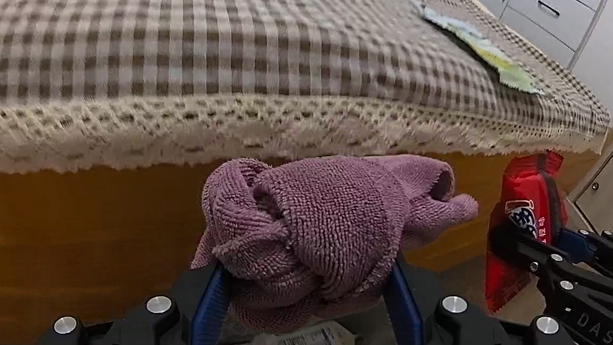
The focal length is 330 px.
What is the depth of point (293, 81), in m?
0.17
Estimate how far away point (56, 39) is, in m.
0.12
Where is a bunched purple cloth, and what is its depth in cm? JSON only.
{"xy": [310, 227], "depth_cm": 9.0}
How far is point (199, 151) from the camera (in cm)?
16.1
